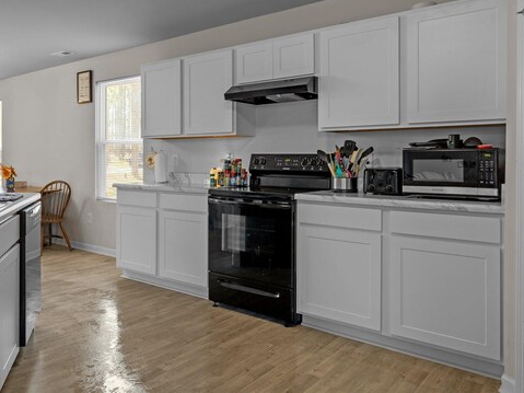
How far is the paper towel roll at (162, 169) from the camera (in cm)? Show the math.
Endpoints: (161, 151), (161, 183)
Real size ≈ 32.9 cm
Apparent size = 183 - 151 = 32 px
Focal length ≈ 470 px
Distance from the camera = focal length · real size / apparent size = 470 · 32.9 / 32 = 483.2 cm
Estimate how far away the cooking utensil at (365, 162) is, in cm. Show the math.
Endpoints: (369, 146), (359, 173)
Real size ≈ 20.8 cm
Apparent size = √((369 - 359)² + (173 - 146)²) = 29 px
Distance from the camera = focal length · real size / apparent size = 470 · 20.8 / 29 = 337.1 cm
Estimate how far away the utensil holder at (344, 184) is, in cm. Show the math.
Endpoints: (331, 185), (357, 184)
Real size ≈ 18.9 cm
Apparent size = √((357 - 331)² + (185 - 184)²) = 26 px
Distance from the camera = focal length · real size / apparent size = 470 · 18.9 / 26 = 341.7 cm
